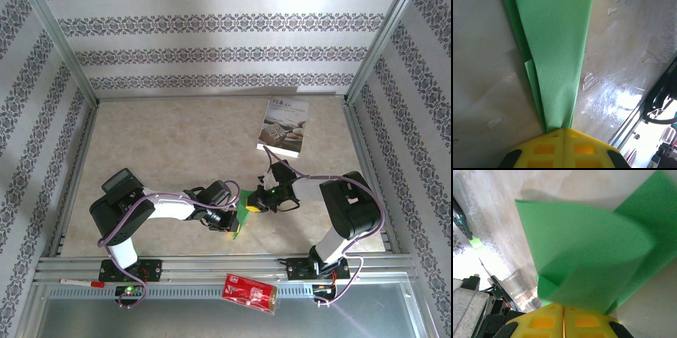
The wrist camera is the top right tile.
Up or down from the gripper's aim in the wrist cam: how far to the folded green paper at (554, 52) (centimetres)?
You need 5.7 centimeters up.

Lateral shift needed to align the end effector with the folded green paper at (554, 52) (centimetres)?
0.5 centimeters to the left, approximately.

